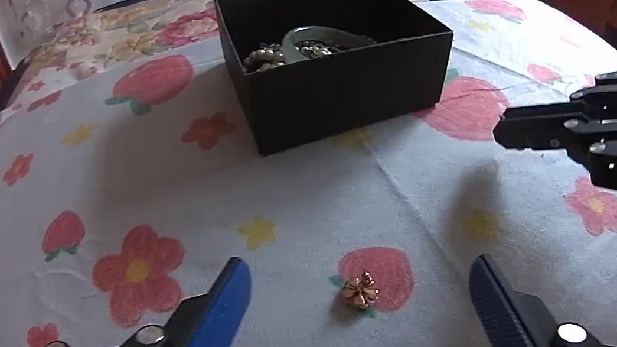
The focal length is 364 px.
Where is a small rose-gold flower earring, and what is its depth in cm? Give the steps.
Pixel: (359, 290)
Edges: (343, 302), (374, 285)
Apparent size = √((374 - 343)² + (302 - 285)²) = 35 px
Actual size ≈ 1.5 cm
Distance from the camera = focal length · actual size / apparent size = 364 · 1.5 / 35 = 15.6 cm
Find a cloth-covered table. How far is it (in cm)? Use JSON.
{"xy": [302, 208], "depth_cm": 18.3}
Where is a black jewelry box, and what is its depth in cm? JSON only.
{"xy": [339, 72], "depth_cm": 18.8}
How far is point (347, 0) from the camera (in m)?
0.28
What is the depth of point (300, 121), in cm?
20.0
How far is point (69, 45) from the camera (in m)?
0.83
